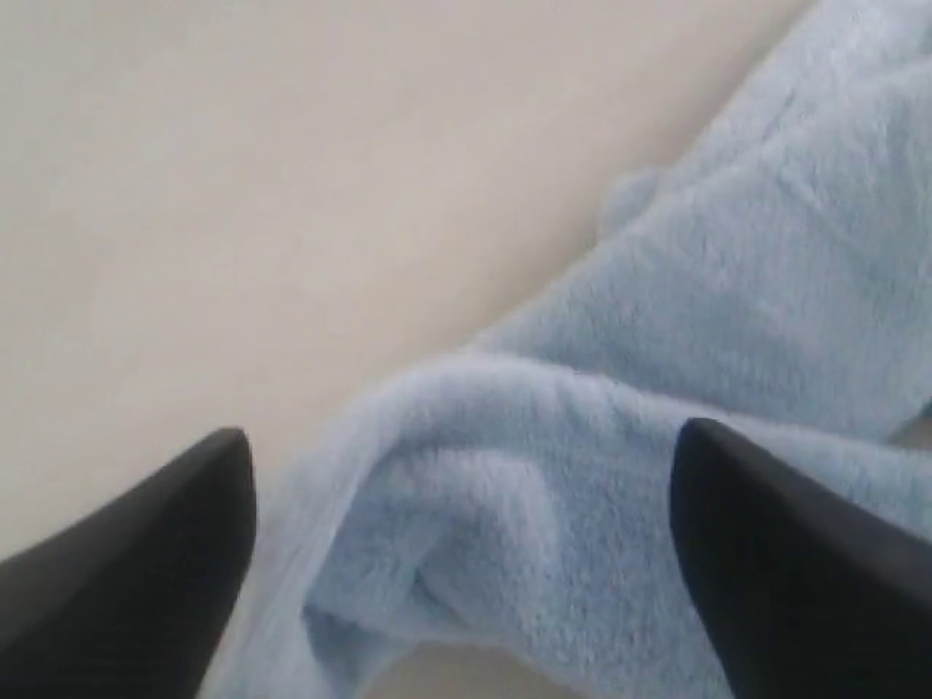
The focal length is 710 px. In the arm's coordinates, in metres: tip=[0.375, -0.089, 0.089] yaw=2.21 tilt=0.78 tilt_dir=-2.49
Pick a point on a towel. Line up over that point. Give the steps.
Towel: at (746, 342)
Where the gripper would land: (474, 567)
Offset right in the image ≈ 0.074 m
Offset up in the image ≈ 0.052 m
Image right, in the arm's axes = (cos(yaw), sin(yaw)) = (cos(2.21), sin(2.21)) = (-0.597, 0.803)
Image up, in the arm's axes = (-sin(yaw), cos(yaw)) = (-0.803, -0.597)
Move = offset right × image right + offset up × image up = 0.074 × (-0.597, 0.803) + 0.052 × (-0.803, -0.597) = (-0.086, 0.028) m
Goal = tip + move = (0.375, -0.089) + (-0.086, 0.028) = (0.289, -0.061) m
Distance to move = √((-0.086)² + 0.028²) = 0.090 m
Lined up before moving (within 0.02 m)? 0.090 ≥ 0.02, so no
